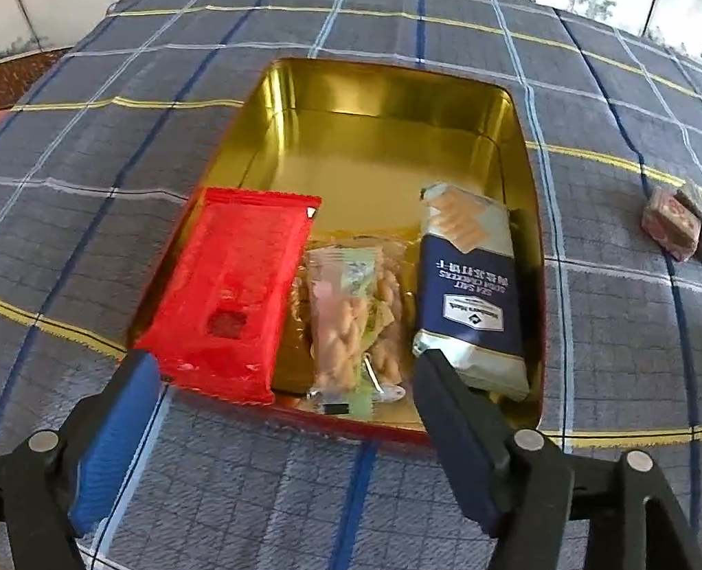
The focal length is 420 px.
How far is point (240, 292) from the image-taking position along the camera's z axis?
0.17m

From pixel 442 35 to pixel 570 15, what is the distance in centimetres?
27.3

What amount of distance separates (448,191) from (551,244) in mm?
83

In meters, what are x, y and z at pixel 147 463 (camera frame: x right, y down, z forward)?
(-0.095, 0.090, 0.175)

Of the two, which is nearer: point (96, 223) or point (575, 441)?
point (575, 441)

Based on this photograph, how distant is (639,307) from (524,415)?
0.454ft

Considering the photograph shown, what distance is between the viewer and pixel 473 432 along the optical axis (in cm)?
8.0

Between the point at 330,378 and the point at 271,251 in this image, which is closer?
the point at 330,378

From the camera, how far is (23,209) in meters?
0.26

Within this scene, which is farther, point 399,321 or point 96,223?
point 96,223

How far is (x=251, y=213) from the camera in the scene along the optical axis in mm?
196

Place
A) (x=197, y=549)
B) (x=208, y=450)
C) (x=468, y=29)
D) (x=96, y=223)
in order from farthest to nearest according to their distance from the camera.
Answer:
(x=468, y=29) > (x=96, y=223) > (x=208, y=450) > (x=197, y=549)

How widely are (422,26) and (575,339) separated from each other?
372 mm

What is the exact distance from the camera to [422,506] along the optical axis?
0.580 feet

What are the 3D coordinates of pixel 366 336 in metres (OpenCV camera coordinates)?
(0.007, 0.021, 0.175)

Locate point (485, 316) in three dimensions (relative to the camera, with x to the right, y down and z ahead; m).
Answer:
(0.061, 0.015, 0.185)

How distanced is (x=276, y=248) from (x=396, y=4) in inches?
16.83

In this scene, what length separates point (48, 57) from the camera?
3.441 feet

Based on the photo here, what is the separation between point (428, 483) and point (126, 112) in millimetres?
367

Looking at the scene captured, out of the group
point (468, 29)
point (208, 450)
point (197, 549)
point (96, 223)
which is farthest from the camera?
point (468, 29)

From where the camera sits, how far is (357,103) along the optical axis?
297mm

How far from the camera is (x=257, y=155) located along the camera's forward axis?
28.1 cm

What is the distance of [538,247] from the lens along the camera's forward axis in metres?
0.19
